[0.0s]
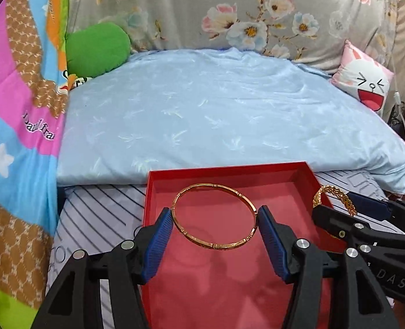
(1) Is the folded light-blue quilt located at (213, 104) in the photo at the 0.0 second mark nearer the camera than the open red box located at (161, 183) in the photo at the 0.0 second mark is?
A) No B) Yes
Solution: A
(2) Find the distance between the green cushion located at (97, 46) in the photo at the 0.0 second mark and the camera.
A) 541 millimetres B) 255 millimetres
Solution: A
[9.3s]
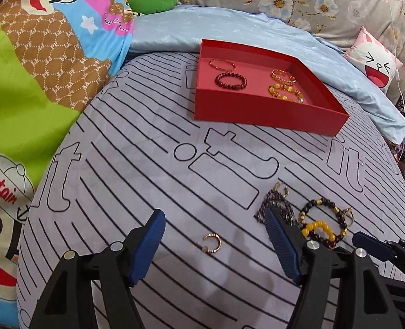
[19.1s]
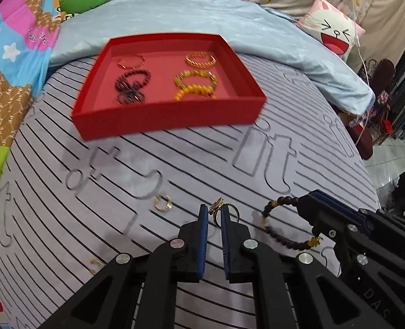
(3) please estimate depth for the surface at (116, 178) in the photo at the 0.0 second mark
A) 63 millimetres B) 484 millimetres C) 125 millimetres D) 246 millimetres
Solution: D
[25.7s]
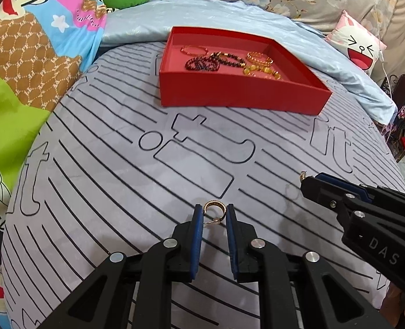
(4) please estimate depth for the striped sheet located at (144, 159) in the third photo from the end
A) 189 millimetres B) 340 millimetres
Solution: A
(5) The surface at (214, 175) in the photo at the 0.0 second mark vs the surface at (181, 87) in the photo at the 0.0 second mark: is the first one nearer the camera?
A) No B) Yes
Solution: B
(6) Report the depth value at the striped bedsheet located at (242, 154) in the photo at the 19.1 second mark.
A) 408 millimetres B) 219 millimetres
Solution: B
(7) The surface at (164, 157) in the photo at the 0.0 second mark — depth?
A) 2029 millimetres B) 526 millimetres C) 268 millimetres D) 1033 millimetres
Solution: C
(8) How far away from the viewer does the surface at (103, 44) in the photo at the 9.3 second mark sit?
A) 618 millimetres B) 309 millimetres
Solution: B
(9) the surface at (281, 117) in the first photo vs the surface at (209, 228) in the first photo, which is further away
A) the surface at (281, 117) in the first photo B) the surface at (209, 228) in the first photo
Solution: A
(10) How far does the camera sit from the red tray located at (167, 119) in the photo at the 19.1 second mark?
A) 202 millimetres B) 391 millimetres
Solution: A
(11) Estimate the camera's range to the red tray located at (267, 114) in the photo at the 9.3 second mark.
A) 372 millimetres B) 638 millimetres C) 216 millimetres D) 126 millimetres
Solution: C
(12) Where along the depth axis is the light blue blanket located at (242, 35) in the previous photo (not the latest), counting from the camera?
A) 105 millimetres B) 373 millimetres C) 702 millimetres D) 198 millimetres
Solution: B
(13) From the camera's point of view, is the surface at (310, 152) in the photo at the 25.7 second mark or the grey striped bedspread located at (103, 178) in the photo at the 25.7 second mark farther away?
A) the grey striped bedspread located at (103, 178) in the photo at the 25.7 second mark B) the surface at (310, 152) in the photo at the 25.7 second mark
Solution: B
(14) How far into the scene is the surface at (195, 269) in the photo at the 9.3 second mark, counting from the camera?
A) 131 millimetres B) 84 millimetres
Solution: A
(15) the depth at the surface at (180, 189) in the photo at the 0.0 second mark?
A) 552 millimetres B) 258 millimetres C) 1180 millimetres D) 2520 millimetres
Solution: B
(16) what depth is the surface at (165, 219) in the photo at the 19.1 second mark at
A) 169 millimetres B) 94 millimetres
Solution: A
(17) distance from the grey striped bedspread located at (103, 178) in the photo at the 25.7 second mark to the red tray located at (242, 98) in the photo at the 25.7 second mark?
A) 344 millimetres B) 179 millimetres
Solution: B
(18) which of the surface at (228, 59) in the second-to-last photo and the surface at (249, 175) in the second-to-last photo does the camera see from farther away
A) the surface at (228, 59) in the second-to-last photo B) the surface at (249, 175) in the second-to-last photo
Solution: A
